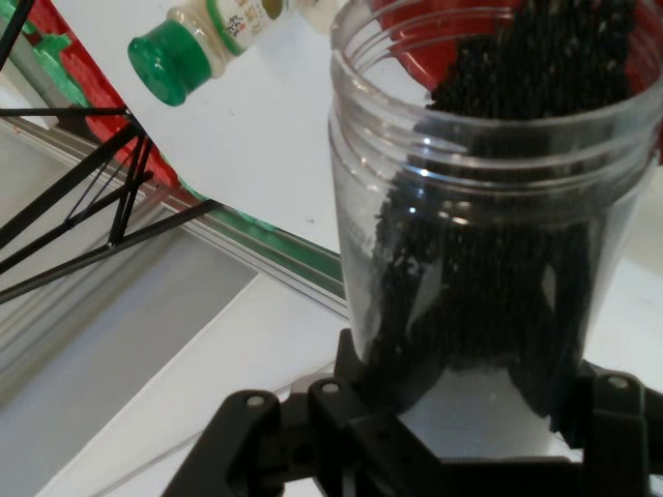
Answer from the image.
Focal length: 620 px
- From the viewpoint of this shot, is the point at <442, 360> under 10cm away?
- nope
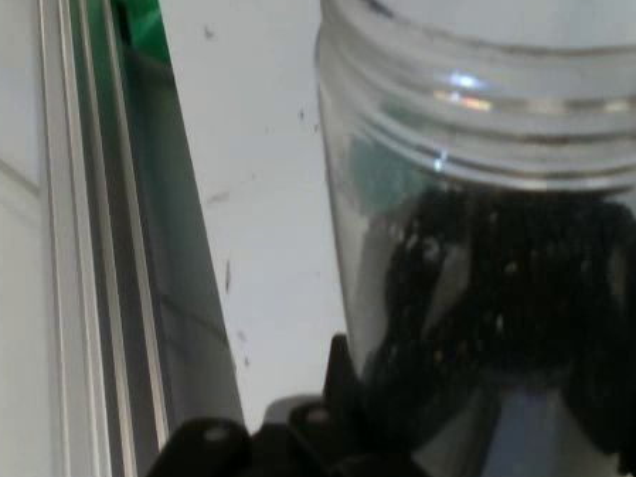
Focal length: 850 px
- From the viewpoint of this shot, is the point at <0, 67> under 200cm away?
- yep
